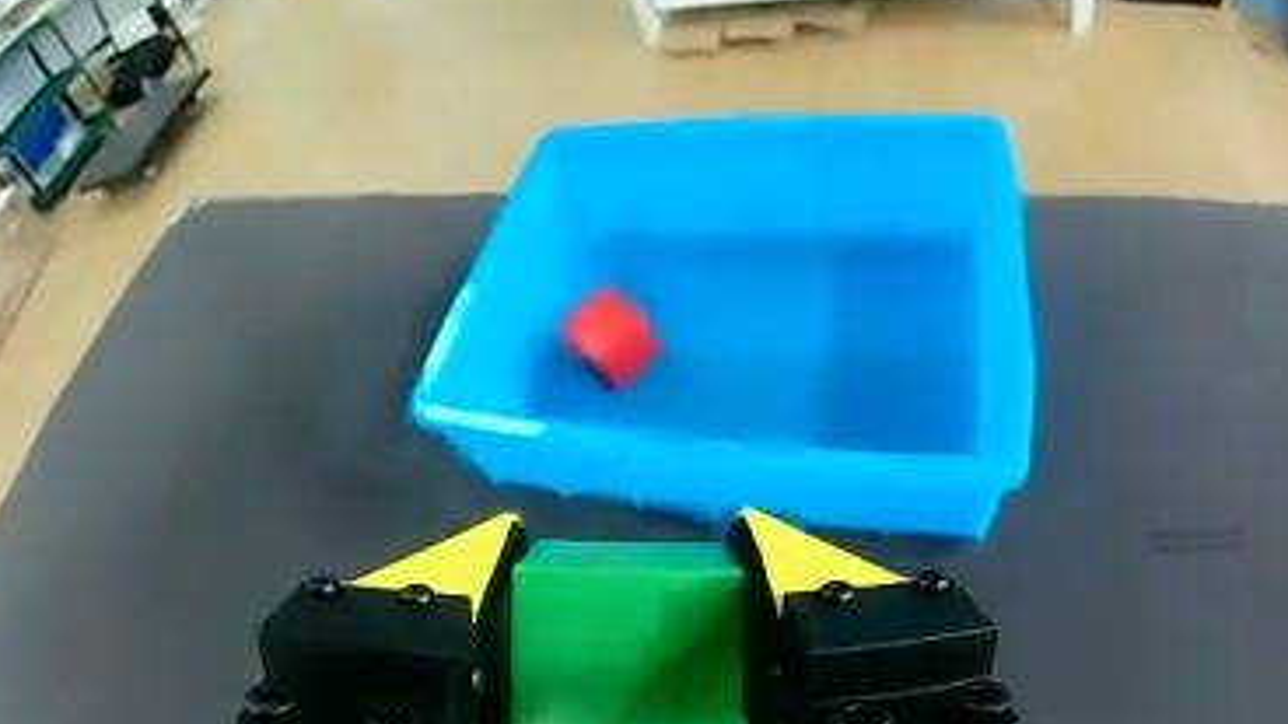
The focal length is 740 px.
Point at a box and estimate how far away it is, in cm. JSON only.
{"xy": [953, 362], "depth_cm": 30.2}
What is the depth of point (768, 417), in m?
0.314
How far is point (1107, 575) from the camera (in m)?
0.223
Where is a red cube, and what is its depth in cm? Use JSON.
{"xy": [603, 341], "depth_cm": 32.5}
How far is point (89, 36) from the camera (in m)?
2.983
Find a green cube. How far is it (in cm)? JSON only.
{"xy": [624, 662], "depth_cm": 8.7}
